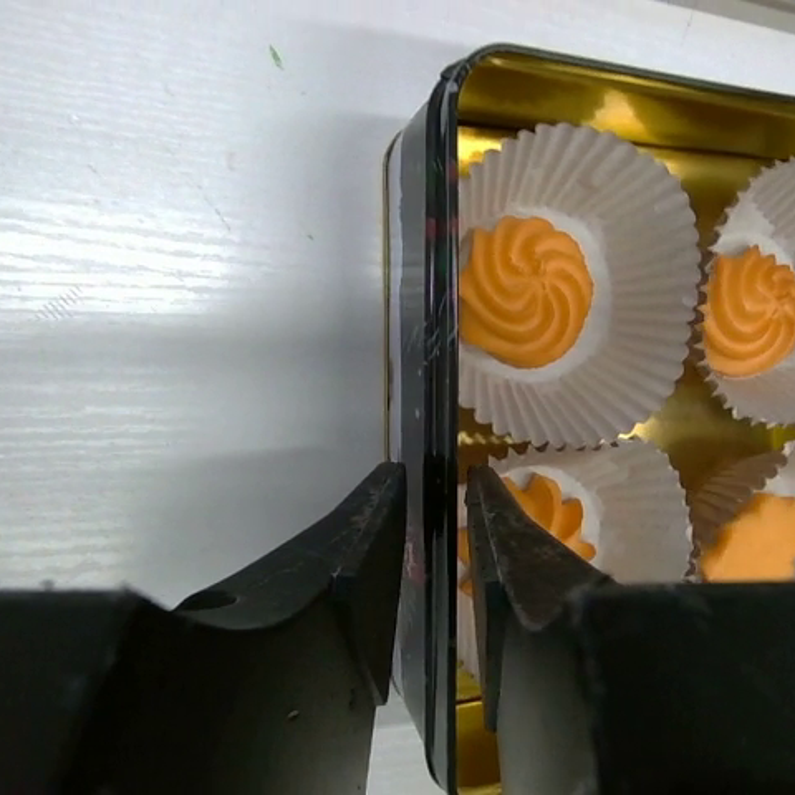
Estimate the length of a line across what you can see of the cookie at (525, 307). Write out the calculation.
Actual size ≈ 3.9 cm
Endpoints: (522, 367), (531, 218)
Size in the image = √((531 − 522)² + (367 − 218)²) = 149 px
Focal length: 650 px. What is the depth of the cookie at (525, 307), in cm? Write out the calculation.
Depth = focal length × actual size / size in the image = 650 × 3.9 / 149 = 17.0 cm
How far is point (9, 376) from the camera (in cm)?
15.1
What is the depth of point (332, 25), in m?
0.165
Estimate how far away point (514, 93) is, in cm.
14.3
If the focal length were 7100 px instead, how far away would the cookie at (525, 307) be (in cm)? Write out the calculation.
Depth = focal length × actual size / size in the image = 7100 × 3.9 / 149 = 185.8 cm
